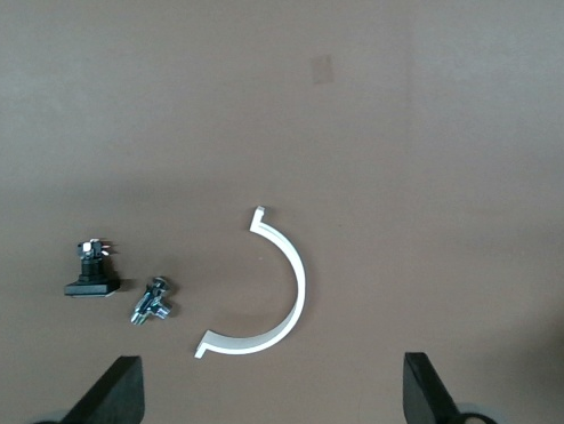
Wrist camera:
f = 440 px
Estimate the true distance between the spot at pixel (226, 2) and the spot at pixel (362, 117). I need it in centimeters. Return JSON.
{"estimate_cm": 18.9}
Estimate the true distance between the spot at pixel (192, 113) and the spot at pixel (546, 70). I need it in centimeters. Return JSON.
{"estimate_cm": 39.1}
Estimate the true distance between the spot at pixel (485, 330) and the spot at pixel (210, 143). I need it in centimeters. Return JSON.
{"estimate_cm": 39.7}
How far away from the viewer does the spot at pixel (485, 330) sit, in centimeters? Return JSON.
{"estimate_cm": 53.0}
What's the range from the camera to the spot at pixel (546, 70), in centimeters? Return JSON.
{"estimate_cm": 46.0}
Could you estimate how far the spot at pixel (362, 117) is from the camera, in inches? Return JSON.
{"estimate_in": 19.0}
